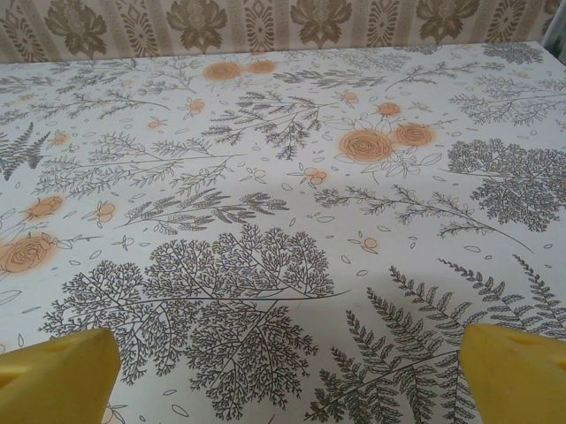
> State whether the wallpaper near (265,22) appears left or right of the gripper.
Compared with the jaws, the wallpaper near (265,22) is off to the left.
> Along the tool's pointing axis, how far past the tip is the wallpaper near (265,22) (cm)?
Looking down the gripper's axis, the fingertips are behind the wallpaper near (265,22) by 38.1 centimetres.
